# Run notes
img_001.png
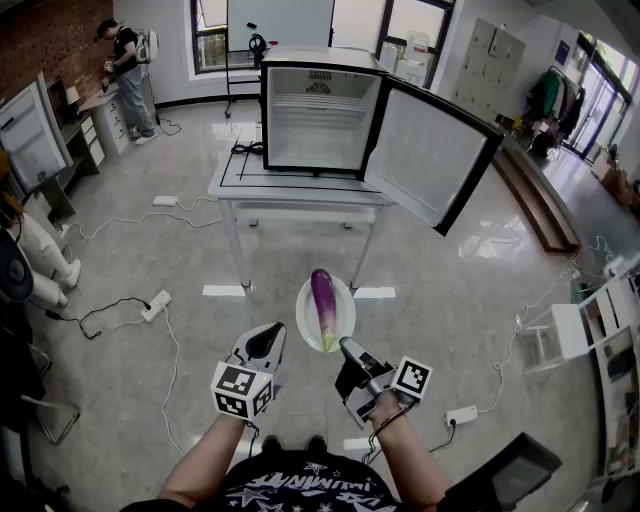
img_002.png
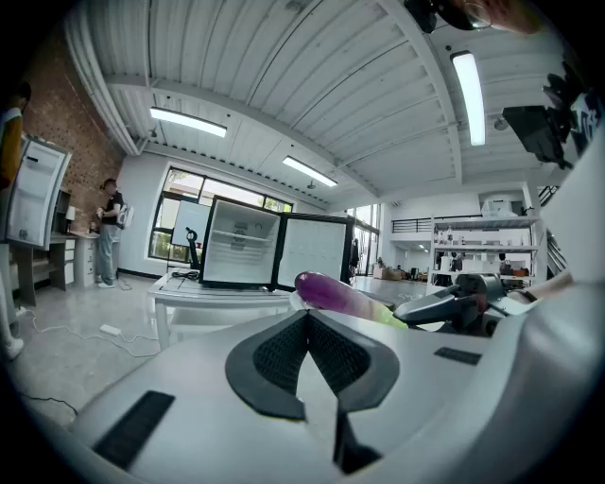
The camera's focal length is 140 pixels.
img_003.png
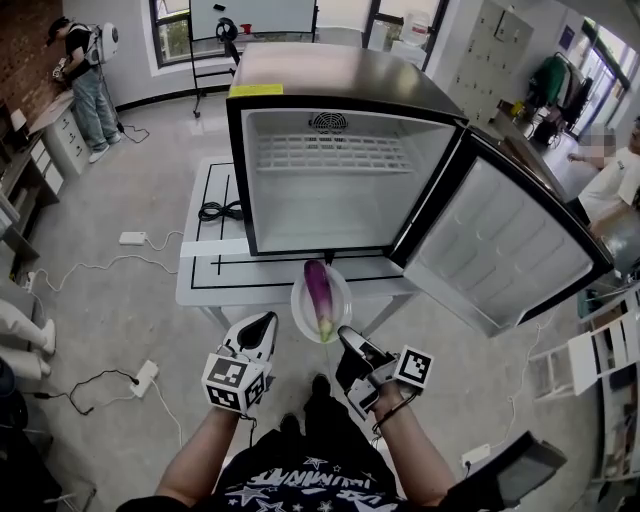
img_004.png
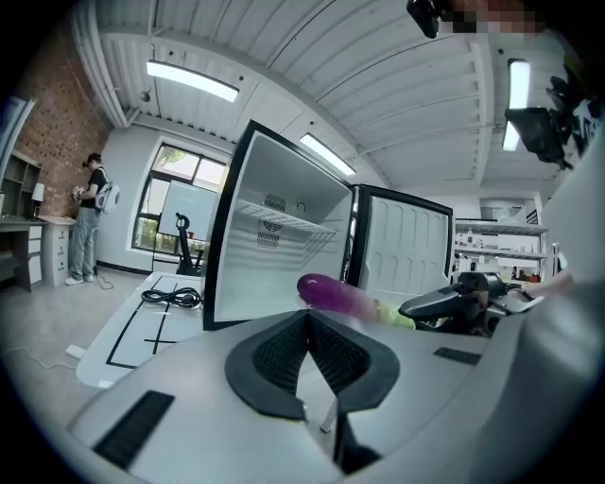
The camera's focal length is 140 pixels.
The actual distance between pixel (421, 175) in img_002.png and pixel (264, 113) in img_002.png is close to 3.18 metres.
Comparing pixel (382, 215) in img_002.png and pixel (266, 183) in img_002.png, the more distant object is pixel (382, 215) in img_002.png.
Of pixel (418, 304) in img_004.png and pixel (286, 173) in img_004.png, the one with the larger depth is pixel (286, 173) in img_004.png.
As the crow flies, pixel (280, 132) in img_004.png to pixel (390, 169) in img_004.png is 2.33 metres.
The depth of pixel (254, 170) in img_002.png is 3.32 metres.
